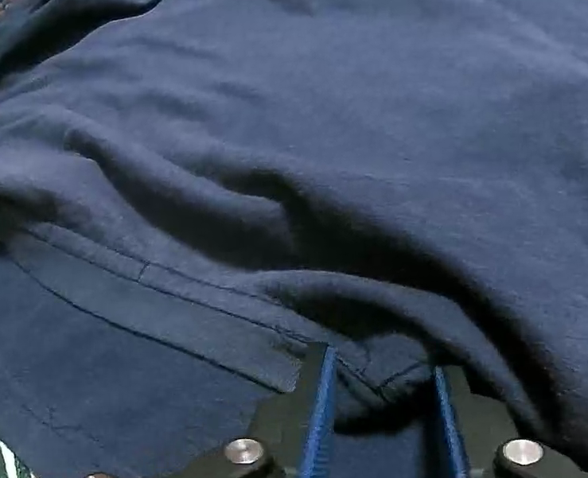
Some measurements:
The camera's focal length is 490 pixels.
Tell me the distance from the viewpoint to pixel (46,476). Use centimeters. 11.4 centimeters
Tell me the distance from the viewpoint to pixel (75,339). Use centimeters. 14.0 centimeters
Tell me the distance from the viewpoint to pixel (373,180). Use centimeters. 12.5 centimeters
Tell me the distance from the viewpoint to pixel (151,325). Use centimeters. 13.3 centimeters
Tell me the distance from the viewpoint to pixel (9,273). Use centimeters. 16.3 centimeters
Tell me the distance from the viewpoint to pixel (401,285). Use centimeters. 11.2 centimeters
